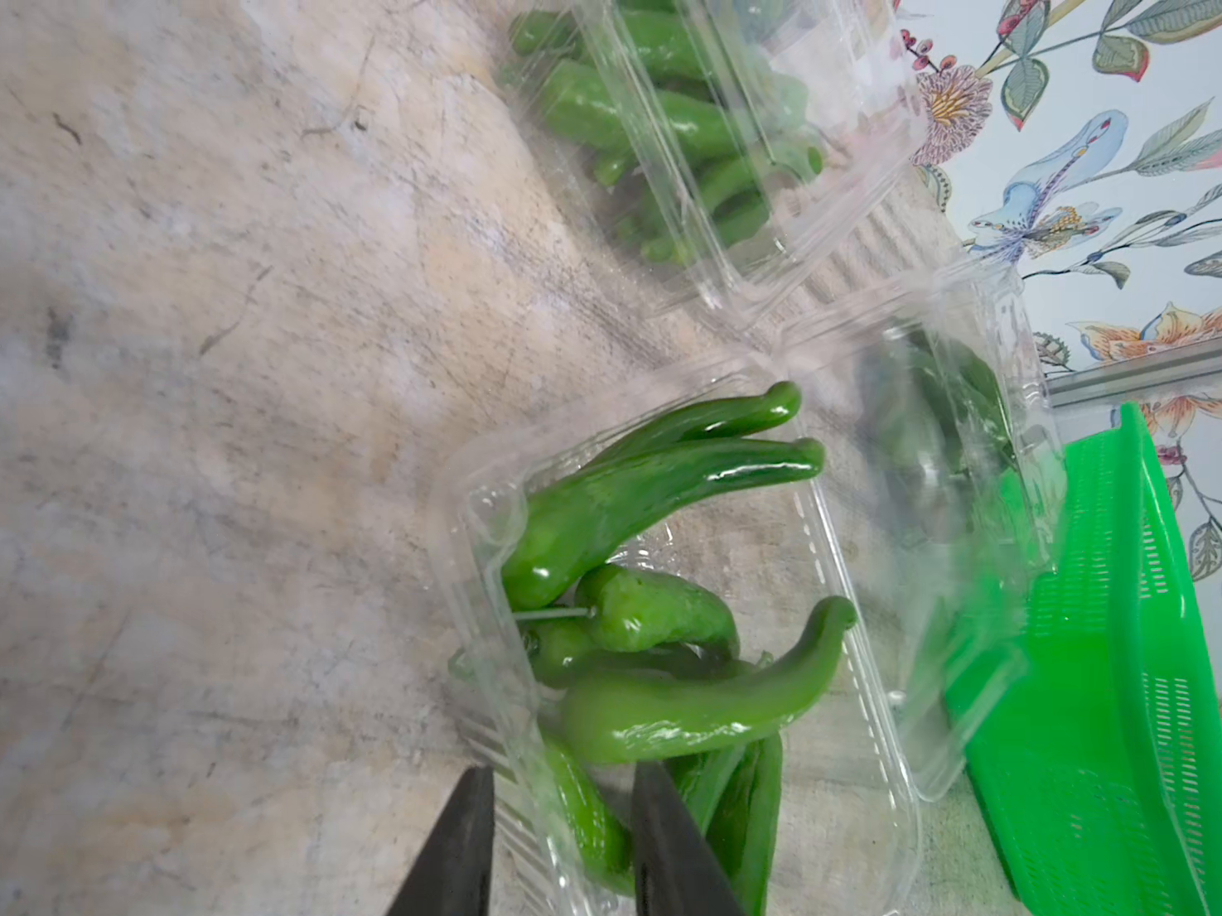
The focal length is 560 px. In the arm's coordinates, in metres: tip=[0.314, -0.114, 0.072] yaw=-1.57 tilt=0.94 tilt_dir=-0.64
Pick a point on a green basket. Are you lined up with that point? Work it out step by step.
Green basket: at (1097, 757)
Going straight down, the gripper lands at: (414, 744)
Offset right in the picture ≈ 0.337 m
Offset up in the picture ≈ -0.035 m
Picture right, in the arm's axes = (cos(yaw), sin(yaw)) = (cos(-1.57), sin(-1.57)) = (0.001, -1.000)
Picture up, in the arm's axes = (-sin(yaw), cos(yaw)) = (1.000, 0.001)
Move = offset right × picture right + offset up × picture up = 0.337 × (0.001, -1.000) + (-0.035) × (1.000, 0.001) = (-0.035, -0.337) m
Goal = tip + move = (0.314, -0.114) + (-0.035, -0.337) = (0.279, -0.451) m
Length of the move = √((-0.035)² + (-0.337)²) = 0.339 m
Lined up (within 0.02 m)? 0.339 ≥ 0.02, so no
